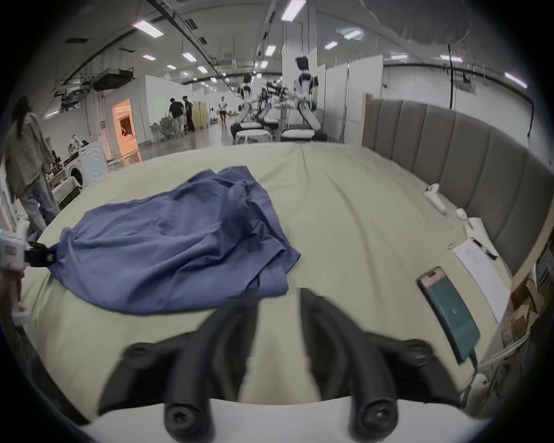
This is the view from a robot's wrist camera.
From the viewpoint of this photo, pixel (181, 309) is 0.161 metres away.
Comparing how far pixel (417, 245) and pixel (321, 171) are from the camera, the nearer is pixel (417, 245).
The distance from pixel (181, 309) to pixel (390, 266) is 0.296 metres.
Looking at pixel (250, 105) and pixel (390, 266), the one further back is pixel (250, 105).
